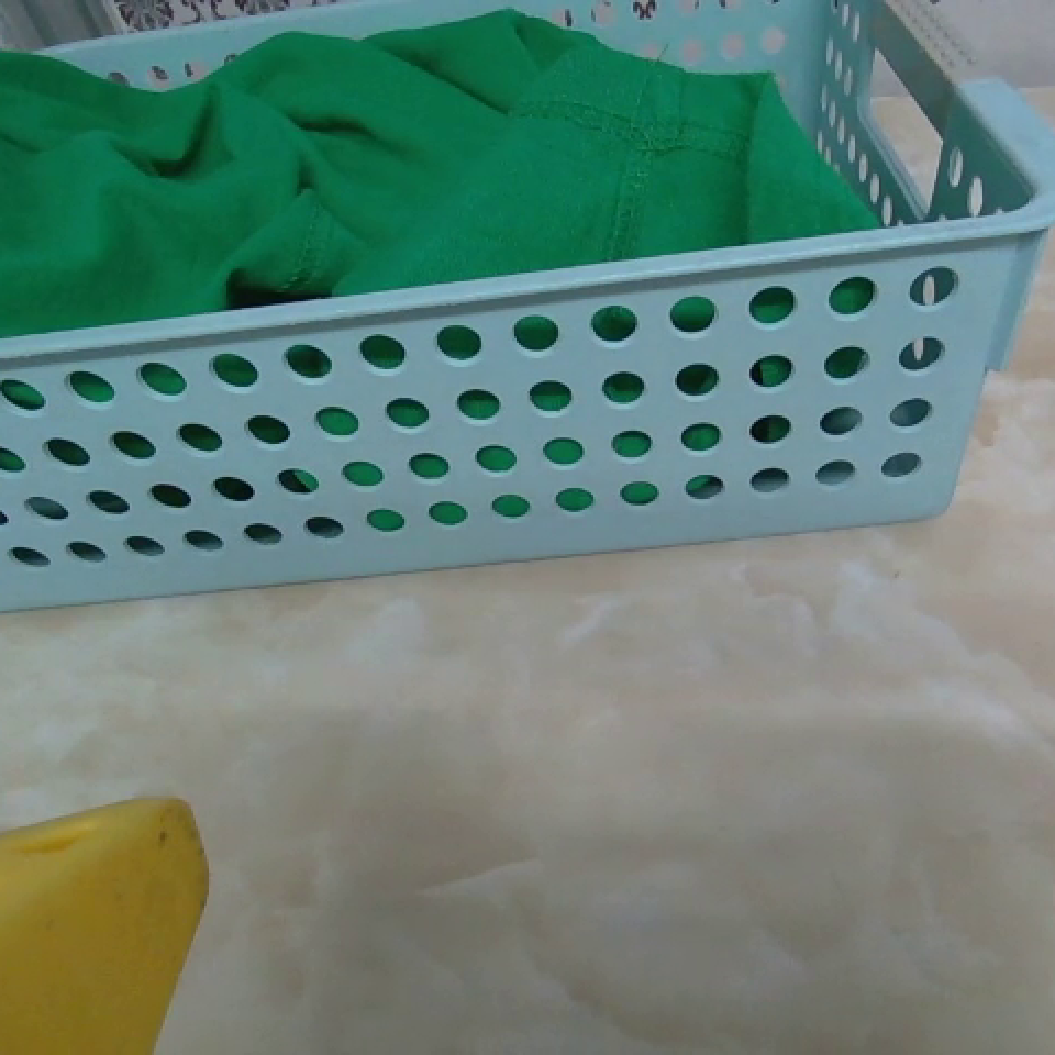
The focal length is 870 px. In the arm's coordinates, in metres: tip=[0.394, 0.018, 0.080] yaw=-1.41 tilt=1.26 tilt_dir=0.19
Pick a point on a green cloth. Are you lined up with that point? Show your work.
Green cloth: pixel (495, 143)
Where the gripper would land if it went straight down: (666, 1040)
Gap right in the image ≈ -0.028 m
Gap up in the image ≈ 0.156 m
Image right, in the arm's axes = (cos(yaw), sin(yaw)) = (cos(-1.41), sin(-1.41)) = (0.160, -0.987)
Image up, in the arm's axes = (-sin(yaw), cos(yaw)) = (0.987, 0.160)
Move = gap right × image right + gap up × image up = -0.028 × (0.160, -0.987) + 0.156 × (0.987, 0.160) = (0.149, 0.053) m
Goal = tip + move = (0.394, 0.018) + (0.149, 0.053) = (0.543, 0.071) m
Distance to move = √(0.149² + 0.053²) = 0.158 m
Lined up (within 0.02 m)? 0.158 ≥ 0.02, so no
